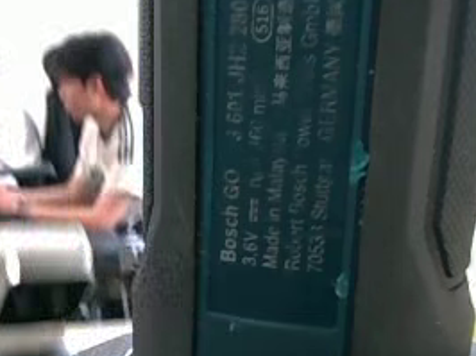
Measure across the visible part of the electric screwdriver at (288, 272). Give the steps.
Physical size ≈ 3.3 cm
Opposite edges: (139, 270), (463, 275)
Size in the image = √((463 - 139)² + (275 - 270)²) = 324 px
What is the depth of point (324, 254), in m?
0.062
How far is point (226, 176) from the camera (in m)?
0.062
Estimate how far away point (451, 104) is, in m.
0.061
